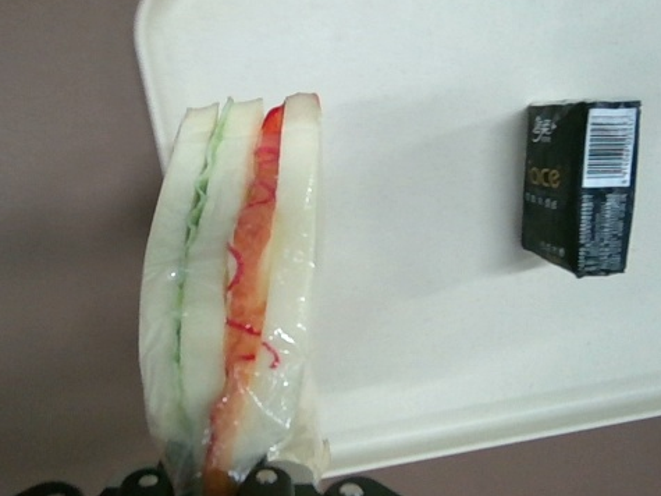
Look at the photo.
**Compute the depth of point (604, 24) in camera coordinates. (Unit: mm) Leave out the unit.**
269

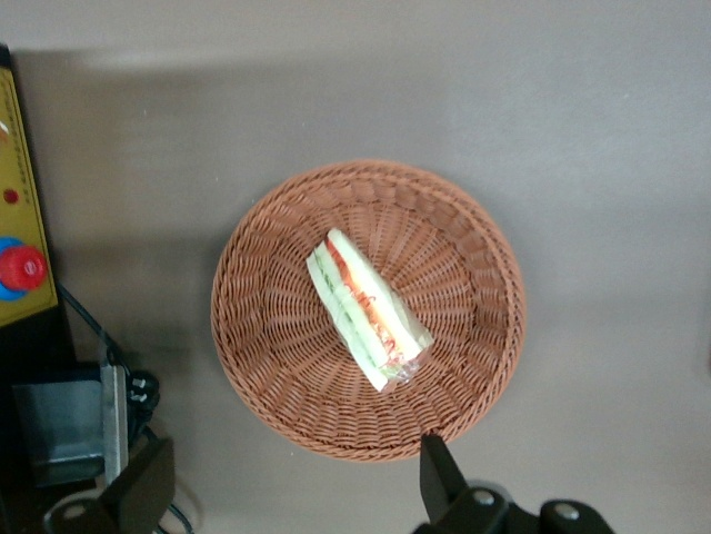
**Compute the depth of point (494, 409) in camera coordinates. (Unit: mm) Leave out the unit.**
472

